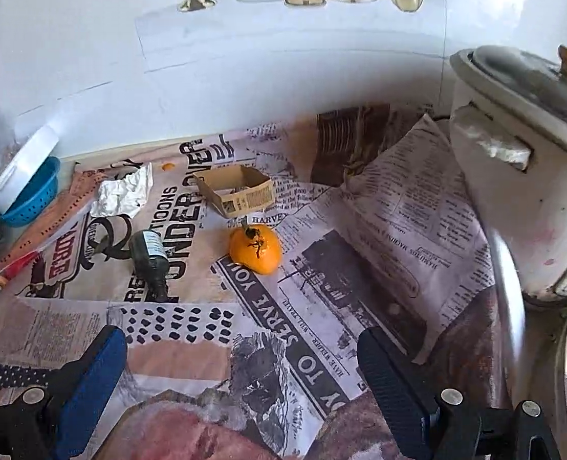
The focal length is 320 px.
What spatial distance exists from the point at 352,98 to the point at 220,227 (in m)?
0.264

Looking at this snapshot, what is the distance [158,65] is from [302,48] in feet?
0.686

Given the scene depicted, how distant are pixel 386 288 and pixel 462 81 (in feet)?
0.710

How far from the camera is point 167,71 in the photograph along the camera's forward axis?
0.401 meters

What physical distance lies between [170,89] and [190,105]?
41mm

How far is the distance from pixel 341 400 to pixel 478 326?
0.130 metres

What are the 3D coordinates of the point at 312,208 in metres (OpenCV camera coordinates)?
(0.037, -0.028, 0.397)

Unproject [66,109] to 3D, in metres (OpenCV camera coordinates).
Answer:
(-0.376, -0.224, 0.432)

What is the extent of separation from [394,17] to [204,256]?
1.311 feet

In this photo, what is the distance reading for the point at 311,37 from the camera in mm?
364

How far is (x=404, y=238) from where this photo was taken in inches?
11.38

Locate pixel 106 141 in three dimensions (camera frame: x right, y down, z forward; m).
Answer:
(-0.312, -0.166, 0.485)

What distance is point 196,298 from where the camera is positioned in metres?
0.315

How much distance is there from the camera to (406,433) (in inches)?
2.69

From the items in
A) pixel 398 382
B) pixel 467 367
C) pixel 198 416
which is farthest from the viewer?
pixel 198 416

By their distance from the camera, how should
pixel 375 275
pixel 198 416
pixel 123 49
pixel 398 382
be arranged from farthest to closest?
pixel 123 49, pixel 375 275, pixel 198 416, pixel 398 382

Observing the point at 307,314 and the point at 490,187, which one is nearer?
the point at 490,187

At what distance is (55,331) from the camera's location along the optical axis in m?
0.286

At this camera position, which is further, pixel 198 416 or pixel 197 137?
pixel 197 137

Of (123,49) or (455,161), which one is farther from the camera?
(123,49)

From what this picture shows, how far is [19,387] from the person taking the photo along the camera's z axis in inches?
9.01

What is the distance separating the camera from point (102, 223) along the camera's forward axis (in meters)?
0.413

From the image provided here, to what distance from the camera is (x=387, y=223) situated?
1.009 ft
